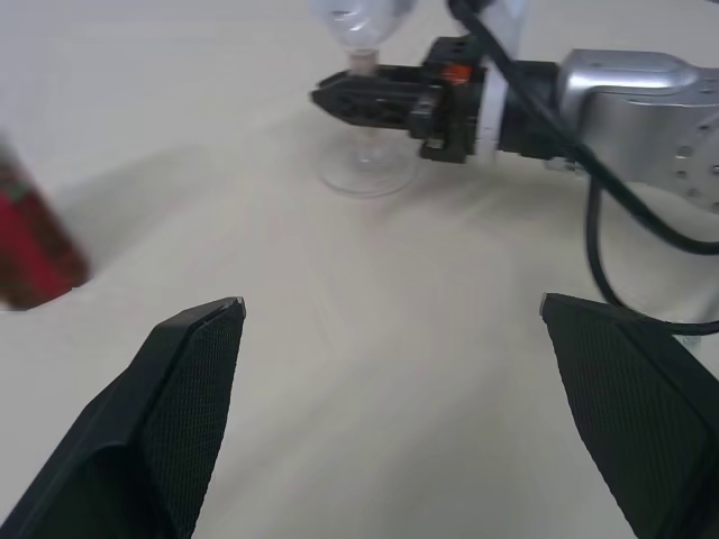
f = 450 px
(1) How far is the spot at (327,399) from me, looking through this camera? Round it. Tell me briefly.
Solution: About 19 centimetres from the camera.
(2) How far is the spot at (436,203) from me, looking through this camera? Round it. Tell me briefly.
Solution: About 27 centimetres from the camera.
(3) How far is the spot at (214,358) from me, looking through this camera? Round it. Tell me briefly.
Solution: About 8 centimetres from the camera.
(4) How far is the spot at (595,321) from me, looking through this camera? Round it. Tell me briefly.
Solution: About 8 centimetres from the camera.
